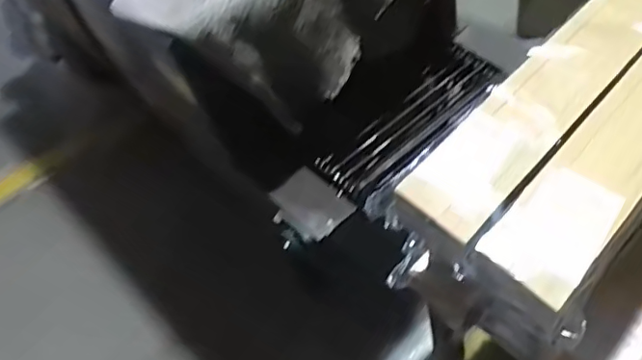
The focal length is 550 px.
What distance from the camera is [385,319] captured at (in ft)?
5.057

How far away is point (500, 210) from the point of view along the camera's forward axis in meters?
0.510

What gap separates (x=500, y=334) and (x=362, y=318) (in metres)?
0.895

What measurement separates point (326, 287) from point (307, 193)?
512 millimetres

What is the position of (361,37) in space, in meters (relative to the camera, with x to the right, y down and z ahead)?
(0.070, -0.236, 0.915)

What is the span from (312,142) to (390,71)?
0.199 meters

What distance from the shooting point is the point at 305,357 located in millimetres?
1530

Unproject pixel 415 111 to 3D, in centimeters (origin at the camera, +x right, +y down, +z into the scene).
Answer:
(18.2, -13.0, 102.9)

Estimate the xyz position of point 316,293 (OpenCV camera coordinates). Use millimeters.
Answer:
(0, 295, 1484)

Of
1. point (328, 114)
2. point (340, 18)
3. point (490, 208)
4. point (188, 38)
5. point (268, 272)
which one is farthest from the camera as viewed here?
point (268, 272)

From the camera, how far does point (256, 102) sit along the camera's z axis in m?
0.937

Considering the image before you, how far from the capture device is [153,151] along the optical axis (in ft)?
3.832

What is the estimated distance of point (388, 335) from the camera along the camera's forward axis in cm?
150.8

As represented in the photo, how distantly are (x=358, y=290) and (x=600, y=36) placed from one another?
104.5 cm

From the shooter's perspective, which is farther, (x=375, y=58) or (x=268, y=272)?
(x=268, y=272)

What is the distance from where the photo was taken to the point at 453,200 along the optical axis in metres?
0.526

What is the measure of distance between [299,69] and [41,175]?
4.320ft

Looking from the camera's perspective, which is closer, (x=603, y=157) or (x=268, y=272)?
(x=603, y=157)

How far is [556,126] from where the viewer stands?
0.547 meters

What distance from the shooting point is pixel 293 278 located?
4.752 ft

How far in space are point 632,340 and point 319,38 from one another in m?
0.610

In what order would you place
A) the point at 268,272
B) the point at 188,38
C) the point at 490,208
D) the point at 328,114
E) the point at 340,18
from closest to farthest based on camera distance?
the point at 490,208 → the point at 188,38 → the point at 340,18 → the point at 328,114 → the point at 268,272
